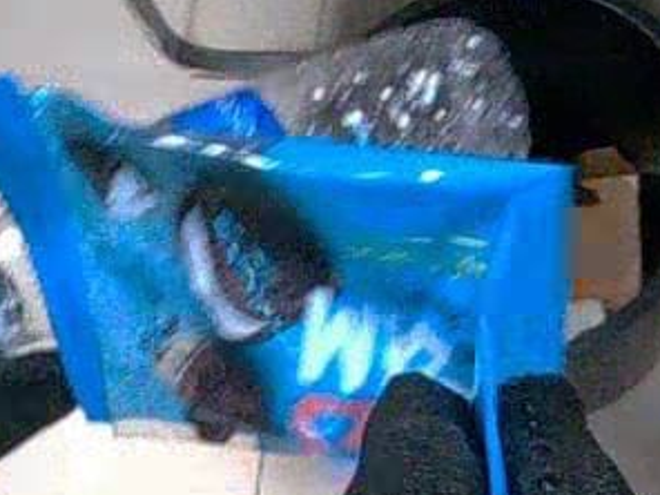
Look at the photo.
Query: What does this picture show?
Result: A blue cookie packet is held by a dark two-fingered gripper in front of a dark container with other items in it.
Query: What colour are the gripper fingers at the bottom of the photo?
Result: They are black.
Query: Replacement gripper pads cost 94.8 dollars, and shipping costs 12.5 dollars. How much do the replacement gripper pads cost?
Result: 94.8 dollars
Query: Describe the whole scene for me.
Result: A shiny blue packet with pictures of dark sandwich cookies with a pale filling is held up close to the camera, with two dark gripper fingers at the bottom edge. Behind it is a dark, rounded container with a crinkled silvery-grey item and a brownish piece inside. The floor around it looks like pale tiles.
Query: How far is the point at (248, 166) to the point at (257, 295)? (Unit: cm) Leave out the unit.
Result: 2.5
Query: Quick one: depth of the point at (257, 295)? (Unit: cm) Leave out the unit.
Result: 14.5
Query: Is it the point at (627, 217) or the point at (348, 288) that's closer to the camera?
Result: point at (348, 288)
